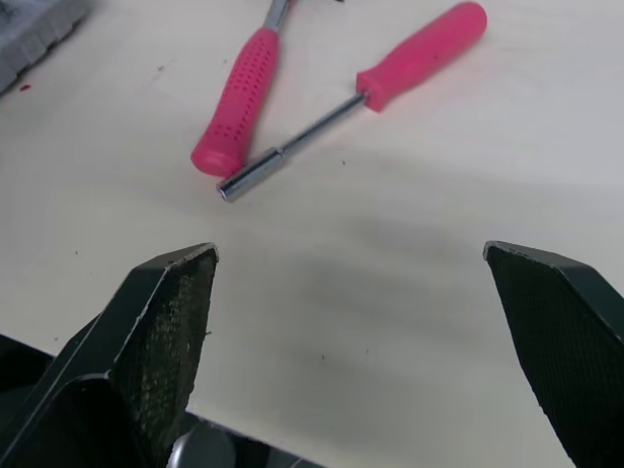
[request] If you measured from the camera, would the spot at pixel (x=274, y=444) or the spot at pixel (x=100, y=323) be closer?
[reply] The spot at pixel (x=100, y=323)
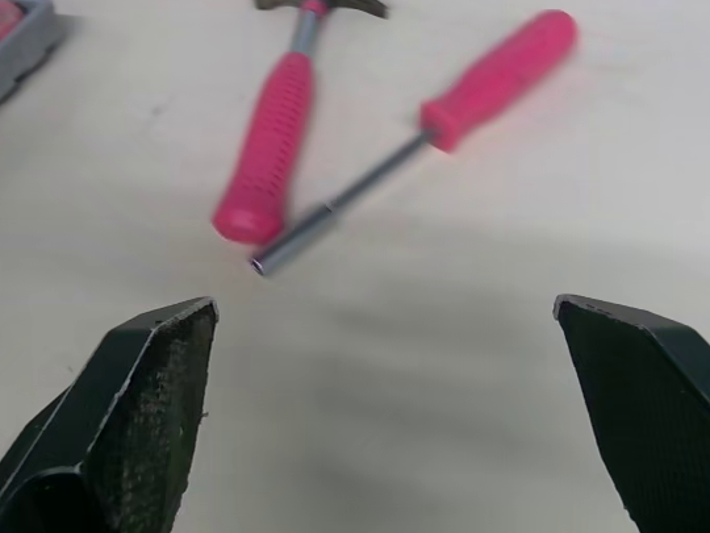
[request] If you measured from the camera, would the spot at pixel (x=314, y=4) or the spot at pixel (x=509, y=59) be closer?
[reply] The spot at pixel (x=509, y=59)
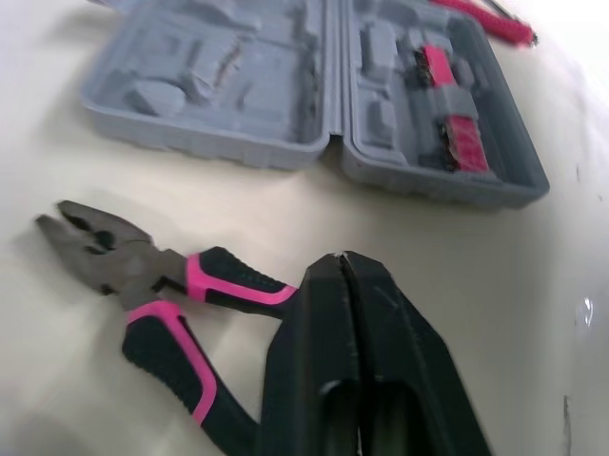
[request] If you measured from the camera, would the spot at pixel (x=66, y=410) or the spot at pixel (x=503, y=112) be closer?
[reply] The spot at pixel (x=66, y=410)
